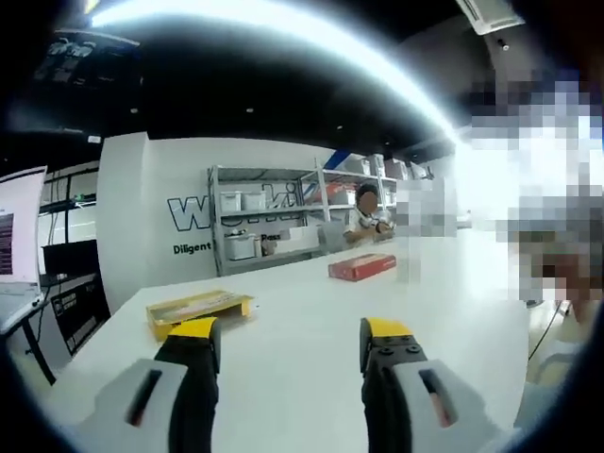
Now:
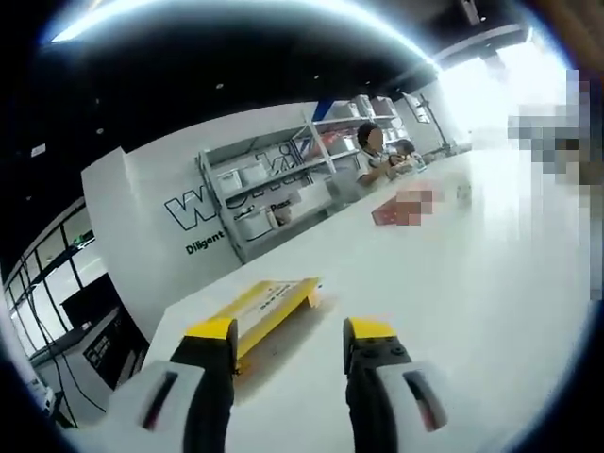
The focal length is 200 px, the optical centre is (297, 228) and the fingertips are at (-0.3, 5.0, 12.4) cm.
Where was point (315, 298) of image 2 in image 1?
[247, 310]
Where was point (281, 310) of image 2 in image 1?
[216, 307]
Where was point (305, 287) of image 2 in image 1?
[240, 299]
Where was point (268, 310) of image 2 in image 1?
[210, 306]
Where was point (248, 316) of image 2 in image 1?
[198, 306]
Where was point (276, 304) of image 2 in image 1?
[218, 303]
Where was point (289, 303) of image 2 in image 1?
[225, 304]
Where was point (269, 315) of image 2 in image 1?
[208, 308]
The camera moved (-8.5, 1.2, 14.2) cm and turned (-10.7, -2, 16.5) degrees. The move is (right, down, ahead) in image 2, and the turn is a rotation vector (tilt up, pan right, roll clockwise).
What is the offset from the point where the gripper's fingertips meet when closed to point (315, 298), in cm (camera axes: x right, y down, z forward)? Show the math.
In image 1: (247, 310)
Lens distortion: too large to triangulate
Depth by eye ≈ 35.2 cm
Right of the camera ≈ 3.4 cm
Down from the camera ≈ 12.9 cm
From the fingertips = (right, down, depth) - fingertips = (3.4, 12.9, 35.2) - (-0.3, 5.0, 12.4) = (3.7, 7.9, 22.8) cm
Between the fingers? no
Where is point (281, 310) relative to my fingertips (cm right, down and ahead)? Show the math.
In image 1: (216, 307)
Lens distortion: too large to triangulate
Depth by eye ≈ 29.1 cm
Right of the camera ≈ -2.4 cm
Down from the camera ≈ 12.7 cm
From the fingertips = (right, down, depth) - fingertips = (-2.4, 12.7, 29.1) - (-0.3, 5.0, 12.4) = (-2.1, 7.7, 16.7) cm
Between the fingers? no
